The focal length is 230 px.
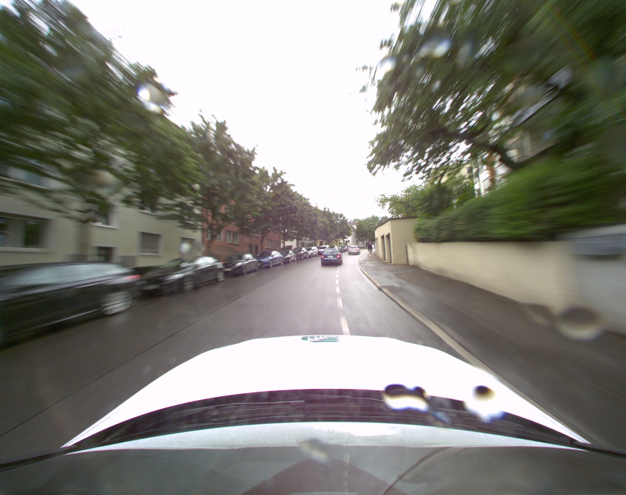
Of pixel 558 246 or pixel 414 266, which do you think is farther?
pixel 414 266

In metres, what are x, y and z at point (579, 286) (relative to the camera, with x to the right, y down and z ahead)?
(4.42, 0.67, 3.95)

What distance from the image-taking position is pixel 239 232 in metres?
22.9

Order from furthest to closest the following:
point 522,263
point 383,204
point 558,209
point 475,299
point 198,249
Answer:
point 383,204
point 198,249
point 475,299
point 522,263
point 558,209

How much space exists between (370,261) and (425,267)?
31.0 ft

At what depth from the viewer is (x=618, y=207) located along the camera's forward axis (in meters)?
3.98

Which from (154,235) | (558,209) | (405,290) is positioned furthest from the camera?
(154,235)

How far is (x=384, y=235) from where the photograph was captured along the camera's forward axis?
19666 millimetres

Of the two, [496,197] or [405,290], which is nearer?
[496,197]

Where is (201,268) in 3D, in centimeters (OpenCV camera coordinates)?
(-510, 97, 1029)

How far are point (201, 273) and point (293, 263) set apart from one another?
13.1 metres

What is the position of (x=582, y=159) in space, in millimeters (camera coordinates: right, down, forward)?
(4793, -1552, 4234)

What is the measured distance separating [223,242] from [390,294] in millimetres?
21528

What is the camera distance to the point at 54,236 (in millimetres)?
10719

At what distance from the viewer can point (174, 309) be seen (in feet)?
20.7

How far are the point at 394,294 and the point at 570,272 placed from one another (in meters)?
3.69

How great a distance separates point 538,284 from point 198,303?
27.3ft

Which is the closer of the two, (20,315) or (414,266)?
(20,315)

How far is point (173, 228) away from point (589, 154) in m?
21.0

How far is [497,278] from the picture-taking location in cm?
602

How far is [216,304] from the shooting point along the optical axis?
6.49 metres

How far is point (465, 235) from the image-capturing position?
23.3ft

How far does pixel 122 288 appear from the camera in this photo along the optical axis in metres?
6.53
